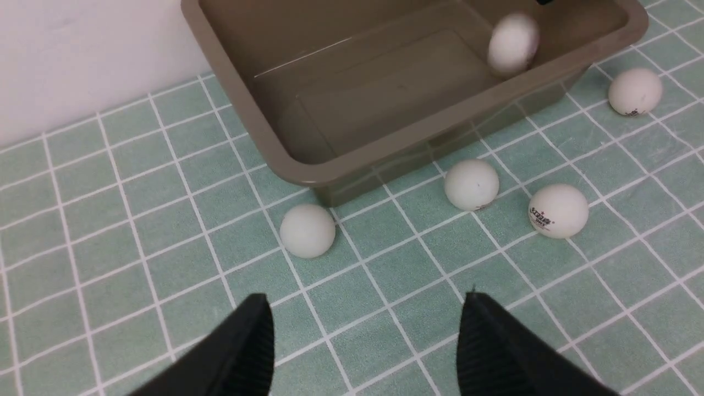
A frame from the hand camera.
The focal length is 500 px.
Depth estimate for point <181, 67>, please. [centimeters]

Roughly 46.1 cm.

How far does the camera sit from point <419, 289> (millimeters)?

Roughly 351 mm.

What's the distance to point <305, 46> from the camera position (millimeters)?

Roughly 470 mm.

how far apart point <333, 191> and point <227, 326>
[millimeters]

Roughly 257 mm.

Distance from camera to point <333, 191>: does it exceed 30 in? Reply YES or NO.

NO.

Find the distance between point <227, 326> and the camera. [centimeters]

Roughly 9.6 cm.

